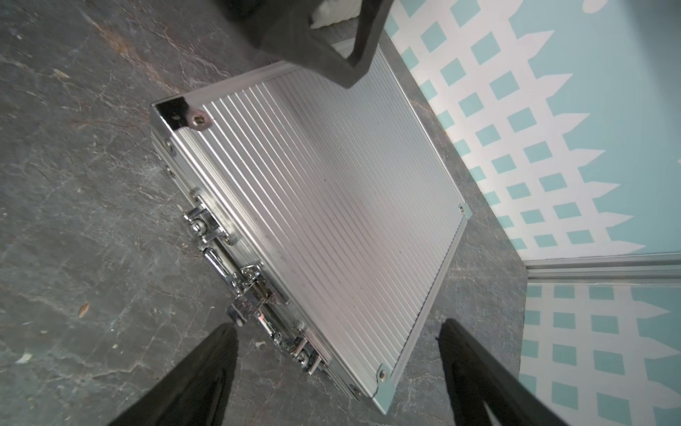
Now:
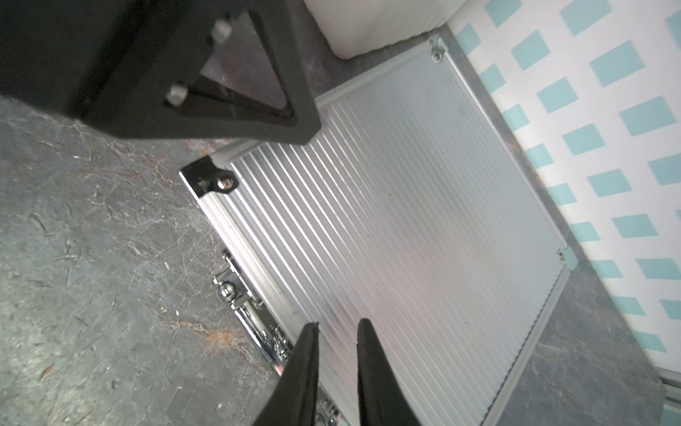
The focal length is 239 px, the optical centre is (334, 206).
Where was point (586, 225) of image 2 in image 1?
[477, 169]
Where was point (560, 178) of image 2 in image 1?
[460, 135]
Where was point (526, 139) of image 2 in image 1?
[436, 107]
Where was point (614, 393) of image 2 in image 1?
[502, 276]
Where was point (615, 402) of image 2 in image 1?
[502, 281]
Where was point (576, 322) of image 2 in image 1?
[478, 233]
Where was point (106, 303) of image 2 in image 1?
[132, 242]
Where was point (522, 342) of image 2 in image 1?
[452, 231]
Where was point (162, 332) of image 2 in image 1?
[190, 263]
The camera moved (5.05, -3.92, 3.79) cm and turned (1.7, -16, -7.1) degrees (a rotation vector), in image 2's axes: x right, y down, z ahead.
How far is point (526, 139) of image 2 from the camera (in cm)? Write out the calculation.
In image 1: (436, 107)
Lens distortion: small, but non-square pixels can throw off triangulation
Estimated depth ~ 33.9 cm
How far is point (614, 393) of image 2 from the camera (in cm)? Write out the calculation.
In image 1: (502, 276)
Lens distortion: small, but non-square pixels can throw off triangulation
Estimated depth ~ 28.3 cm
